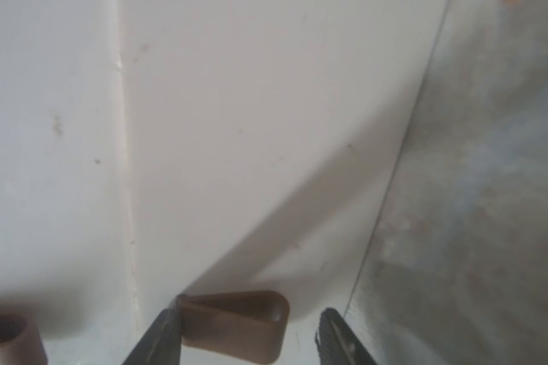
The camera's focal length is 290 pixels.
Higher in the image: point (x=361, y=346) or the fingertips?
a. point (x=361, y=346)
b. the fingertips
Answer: b. the fingertips
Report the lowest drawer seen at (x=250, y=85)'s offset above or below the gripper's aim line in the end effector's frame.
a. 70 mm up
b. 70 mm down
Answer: a. 70 mm up
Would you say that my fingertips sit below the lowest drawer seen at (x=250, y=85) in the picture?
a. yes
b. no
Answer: a. yes
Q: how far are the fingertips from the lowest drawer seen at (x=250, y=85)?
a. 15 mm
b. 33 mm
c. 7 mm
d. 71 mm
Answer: d. 71 mm
